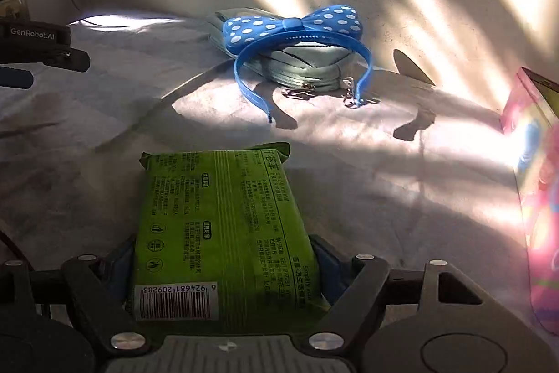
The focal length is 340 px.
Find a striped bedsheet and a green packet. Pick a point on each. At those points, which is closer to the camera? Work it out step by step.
Striped bedsheet: pixel (363, 159), depth ≈ 22.6 cm
Green packet: pixel (222, 218), depth ≈ 13.1 cm
Compare the depths: 13.1 < 22.6
Answer: green packet
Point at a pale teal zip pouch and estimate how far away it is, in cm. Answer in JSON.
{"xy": [299, 68], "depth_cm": 30.0}
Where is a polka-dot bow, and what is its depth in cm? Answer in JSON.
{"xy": [290, 27], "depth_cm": 33.5}
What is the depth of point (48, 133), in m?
0.25
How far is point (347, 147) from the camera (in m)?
0.24
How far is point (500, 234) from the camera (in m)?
0.16
